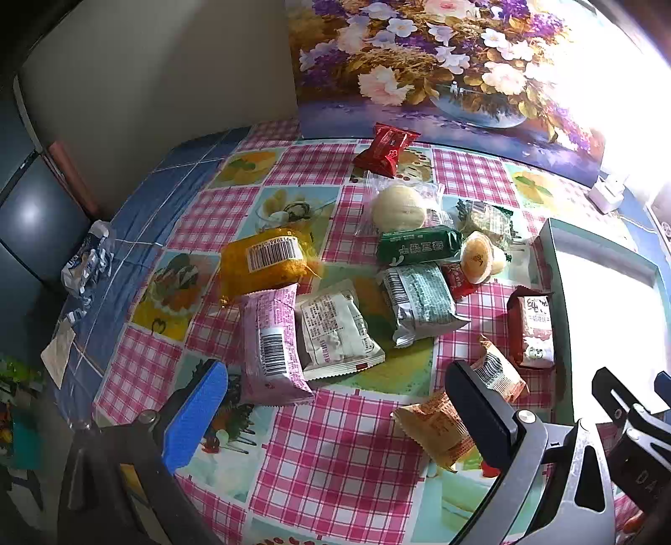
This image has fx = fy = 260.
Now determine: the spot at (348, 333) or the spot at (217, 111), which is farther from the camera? spot at (217, 111)
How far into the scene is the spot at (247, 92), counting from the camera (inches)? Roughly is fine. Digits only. 18
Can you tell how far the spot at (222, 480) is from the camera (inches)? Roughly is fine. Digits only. 6
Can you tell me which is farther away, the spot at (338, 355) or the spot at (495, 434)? spot at (338, 355)
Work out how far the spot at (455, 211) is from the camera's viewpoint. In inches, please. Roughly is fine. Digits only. 11
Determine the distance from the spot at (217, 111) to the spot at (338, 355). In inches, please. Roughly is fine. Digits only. 26
